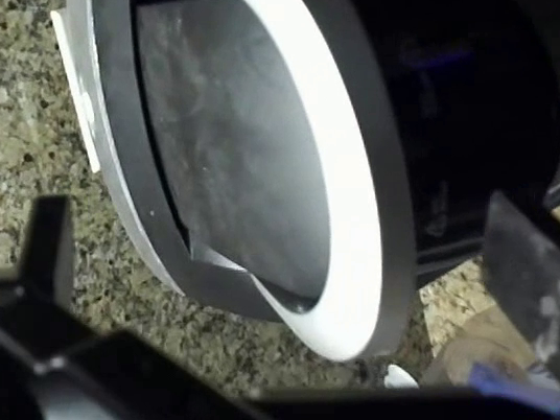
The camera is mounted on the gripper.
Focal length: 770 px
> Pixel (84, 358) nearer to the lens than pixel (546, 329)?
yes
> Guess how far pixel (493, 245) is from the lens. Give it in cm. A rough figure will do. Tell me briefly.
17 centimeters.
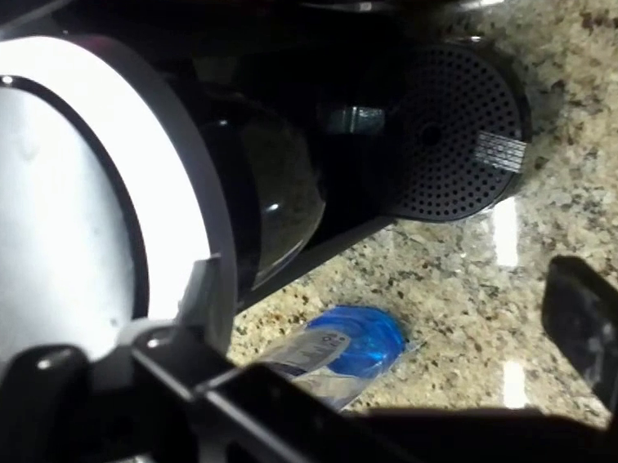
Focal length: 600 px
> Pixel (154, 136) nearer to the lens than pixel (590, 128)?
yes
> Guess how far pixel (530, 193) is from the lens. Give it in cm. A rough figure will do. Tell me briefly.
40 centimeters.
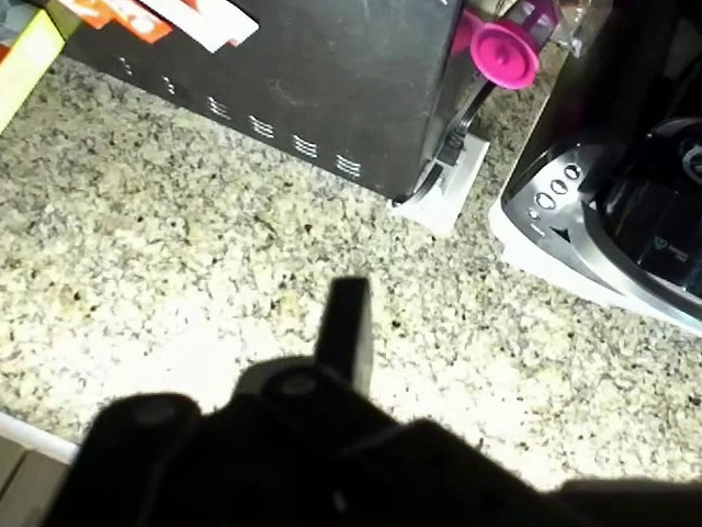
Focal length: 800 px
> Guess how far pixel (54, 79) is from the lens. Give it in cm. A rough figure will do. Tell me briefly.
83 centimeters.
